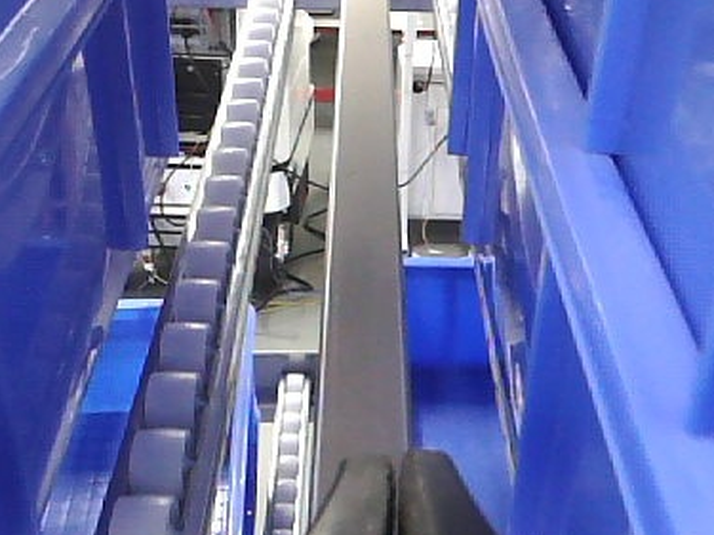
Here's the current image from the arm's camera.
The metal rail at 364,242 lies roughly 39.6 centimetres from the fingertips.
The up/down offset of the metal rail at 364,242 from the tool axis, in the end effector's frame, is 9.1 centimetres down.
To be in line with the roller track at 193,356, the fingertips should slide 8.3 centimetres left.
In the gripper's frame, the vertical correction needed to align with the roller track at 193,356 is 10.5 centimetres down.
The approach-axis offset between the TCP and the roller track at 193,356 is 27.1 centimetres.
